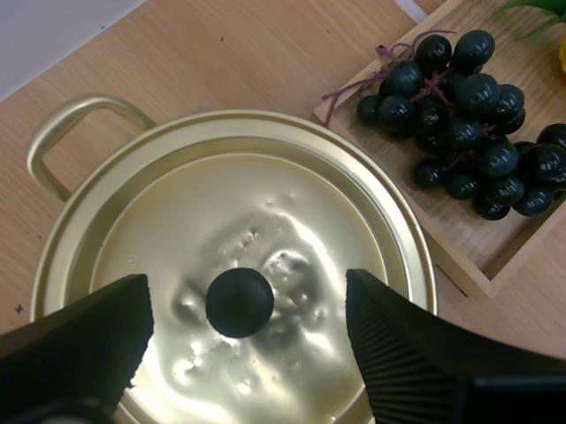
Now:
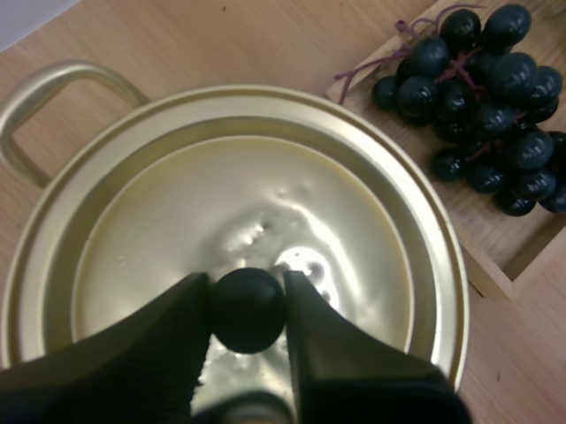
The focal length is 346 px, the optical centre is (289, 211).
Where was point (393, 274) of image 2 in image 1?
[370, 272]
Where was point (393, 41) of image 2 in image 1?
[375, 64]
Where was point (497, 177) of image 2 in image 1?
[471, 185]
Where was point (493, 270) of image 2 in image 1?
[472, 271]
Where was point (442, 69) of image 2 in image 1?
[417, 88]
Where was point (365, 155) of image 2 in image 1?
[343, 168]
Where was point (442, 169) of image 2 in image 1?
[423, 178]
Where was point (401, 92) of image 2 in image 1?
[380, 110]
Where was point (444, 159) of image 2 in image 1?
[424, 169]
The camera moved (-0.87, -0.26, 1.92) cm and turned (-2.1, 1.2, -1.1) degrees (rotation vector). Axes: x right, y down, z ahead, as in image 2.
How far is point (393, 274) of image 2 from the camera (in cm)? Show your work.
Same point in image 1: (370, 272)
Lens distortion: small
Corrected for the turn = (370, 272) rotated by (2.1, -1.2, 1.1) degrees = (361, 260)
Shift in x = 361 − 393 = -32 px
Pixels from centre = 361 − 289 = 72 px
Depth = (focal length × move right − pixels from centre × move ahead) ÷ shift = (346 × (-0.87) − 72 × 1.92) ÷ (-32) = (-301.02 − 138.24) ÷ (-32) = -439.26 ÷ (-32) = 13.7 cm
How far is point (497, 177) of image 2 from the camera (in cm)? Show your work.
Same point in image 1: (471, 185)
Lens distortion: small
Corrected for the turn = (471, 185) rotated by (2.1, -1.2, 1.1) degrees = (463, 176)
Shift in x = 463 − 497 = -34 px
Pixels from centre = 463 − 289 = 174 px
Depth = (focal length × move right − pixels from centre × move ahead) ÷ shift = (346 × (-0.87) − 174 × 1.92) ÷ (-34) = (-301.02 − 334.08) ÷ (-34) = -635.1 ÷ (-34) = 18.7 cm
